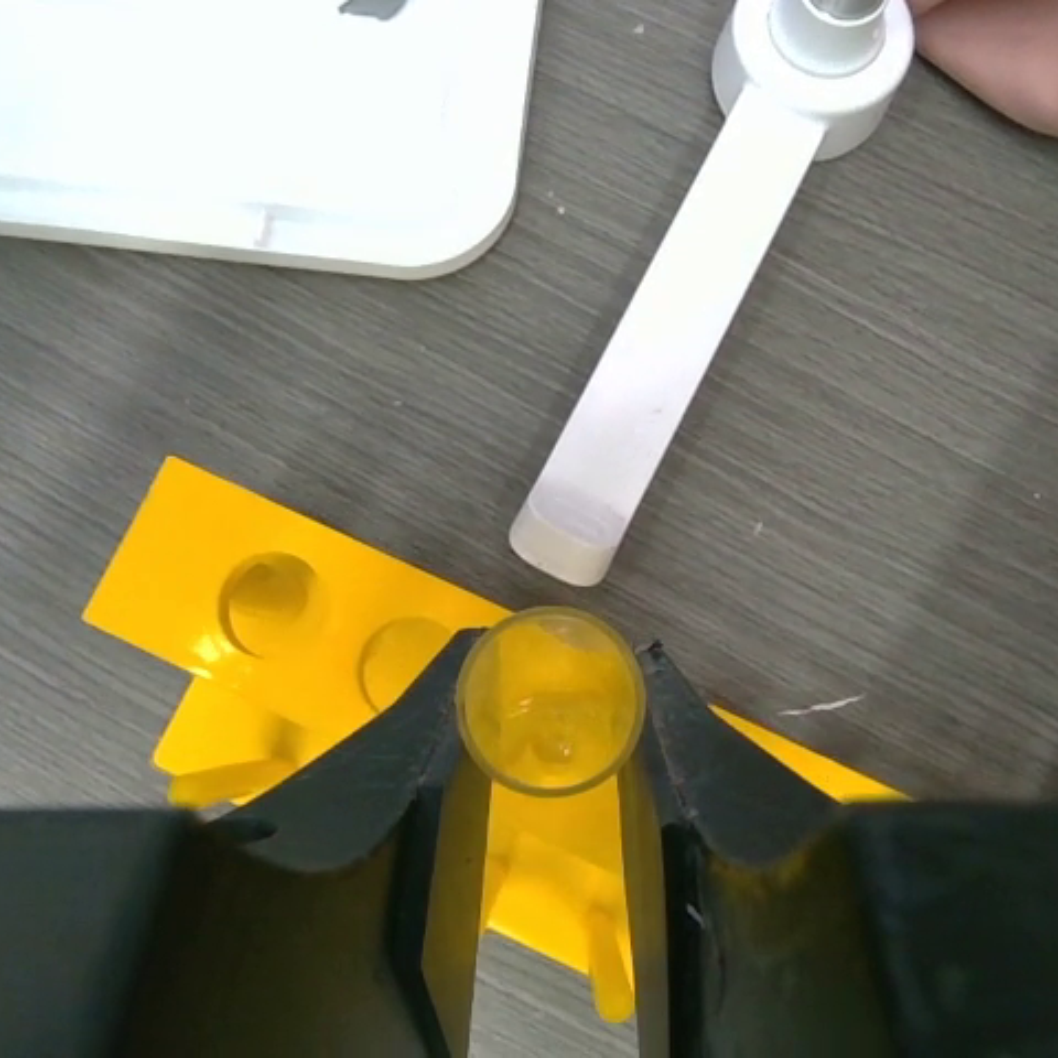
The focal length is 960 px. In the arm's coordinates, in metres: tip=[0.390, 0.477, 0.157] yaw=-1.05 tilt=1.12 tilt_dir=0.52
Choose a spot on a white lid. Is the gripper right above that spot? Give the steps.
White lid: pixel (247, 131)
Spot straight below the gripper: (551, 655)
Gap right in the image ≈ -0.099 m
Gap up in the image ≈ 0.183 m
Image right, in the arm's axes = (cos(yaw), sin(yaw)) = (cos(-1.05), sin(-1.05)) = (0.498, -0.867)
Image up, in the arm's axes = (-sin(yaw), cos(yaw)) = (0.867, 0.498)
Move = gap right × image right + gap up × image up = -0.099 × (0.498, -0.867) + 0.183 × (0.867, 0.498) = (0.109, 0.177) m
New position = tip + move = (0.390, 0.477) + (0.109, 0.177) = (0.499, 0.654) m
Distance to move = √(0.109² + 0.177²) = 0.208 m
Lined up (within 0.02 m)? 0.208 ≥ 0.02, so no
